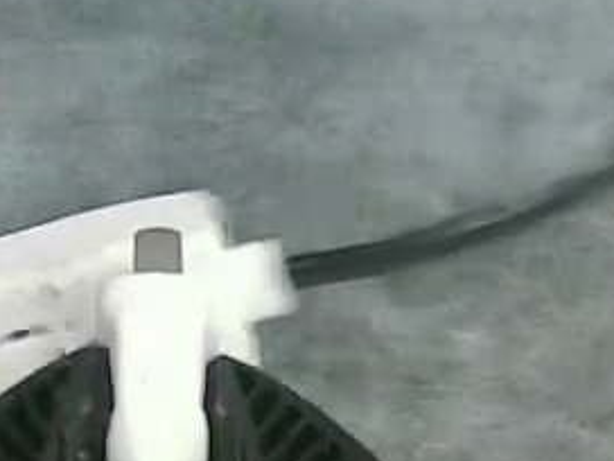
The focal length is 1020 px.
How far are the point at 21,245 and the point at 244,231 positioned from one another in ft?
0.114

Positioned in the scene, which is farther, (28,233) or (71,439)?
(28,233)

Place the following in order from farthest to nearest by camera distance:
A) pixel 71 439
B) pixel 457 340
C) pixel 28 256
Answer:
pixel 457 340, pixel 28 256, pixel 71 439

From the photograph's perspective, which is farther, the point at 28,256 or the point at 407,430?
the point at 407,430

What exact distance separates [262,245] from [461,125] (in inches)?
1.44

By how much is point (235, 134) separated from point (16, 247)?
0.037m

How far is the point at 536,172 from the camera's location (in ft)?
0.527

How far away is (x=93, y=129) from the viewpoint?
0.152 m

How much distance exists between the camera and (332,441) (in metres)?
0.112

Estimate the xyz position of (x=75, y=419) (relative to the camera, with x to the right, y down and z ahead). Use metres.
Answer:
(-0.026, 0.021, 0.114)

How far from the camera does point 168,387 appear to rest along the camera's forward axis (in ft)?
0.400

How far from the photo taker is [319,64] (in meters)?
0.151

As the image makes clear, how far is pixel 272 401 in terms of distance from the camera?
4.78 inches

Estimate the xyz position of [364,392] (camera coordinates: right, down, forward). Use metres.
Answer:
(0.010, 0.027, 0.172)

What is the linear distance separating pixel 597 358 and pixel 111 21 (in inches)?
3.78

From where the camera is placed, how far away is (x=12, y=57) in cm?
14.6

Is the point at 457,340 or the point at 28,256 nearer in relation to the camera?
the point at 28,256

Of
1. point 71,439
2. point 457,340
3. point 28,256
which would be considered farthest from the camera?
point 457,340

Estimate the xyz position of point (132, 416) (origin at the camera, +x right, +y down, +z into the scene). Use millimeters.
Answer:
(-21, 22, 119)

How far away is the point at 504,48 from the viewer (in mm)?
153

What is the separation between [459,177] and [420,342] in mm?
29

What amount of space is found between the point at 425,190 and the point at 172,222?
41 mm

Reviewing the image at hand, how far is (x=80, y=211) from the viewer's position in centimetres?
15.6
